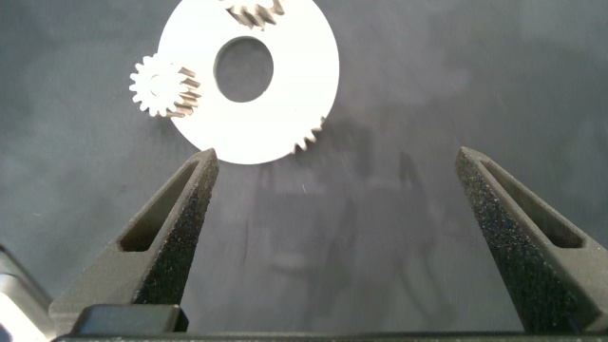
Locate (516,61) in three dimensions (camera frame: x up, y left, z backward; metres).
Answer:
(0.077, -0.144, -0.212)

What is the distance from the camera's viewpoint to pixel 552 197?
21.8 cm

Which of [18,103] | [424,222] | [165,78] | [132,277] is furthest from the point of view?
[18,103]

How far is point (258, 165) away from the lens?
0.794 feet

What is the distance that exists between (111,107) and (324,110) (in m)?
0.177

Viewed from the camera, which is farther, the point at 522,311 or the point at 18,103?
the point at 18,103

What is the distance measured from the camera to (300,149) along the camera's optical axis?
0.237 metres

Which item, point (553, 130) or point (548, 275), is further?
point (553, 130)

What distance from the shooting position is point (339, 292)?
24.5 cm

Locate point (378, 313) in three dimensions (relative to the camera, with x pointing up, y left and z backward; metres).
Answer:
(-0.112, -0.055, -0.242)

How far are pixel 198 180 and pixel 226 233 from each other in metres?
0.156

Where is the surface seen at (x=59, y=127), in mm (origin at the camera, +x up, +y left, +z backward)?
(37, 213, -261)

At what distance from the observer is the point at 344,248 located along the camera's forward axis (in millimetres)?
240

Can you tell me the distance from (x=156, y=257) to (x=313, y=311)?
201 mm

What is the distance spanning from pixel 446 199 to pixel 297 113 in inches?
4.97

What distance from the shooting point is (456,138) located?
0.222 m

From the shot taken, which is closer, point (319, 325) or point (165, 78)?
point (165, 78)

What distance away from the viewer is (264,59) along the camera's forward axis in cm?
23.0

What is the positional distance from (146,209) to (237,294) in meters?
0.189

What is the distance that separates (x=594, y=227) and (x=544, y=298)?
20.0 centimetres

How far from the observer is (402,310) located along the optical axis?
0.786 feet

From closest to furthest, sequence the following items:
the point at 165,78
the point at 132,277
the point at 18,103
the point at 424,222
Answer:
the point at 132,277 < the point at 165,78 < the point at 424,222 < the point at 18,103

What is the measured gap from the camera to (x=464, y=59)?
216 mm
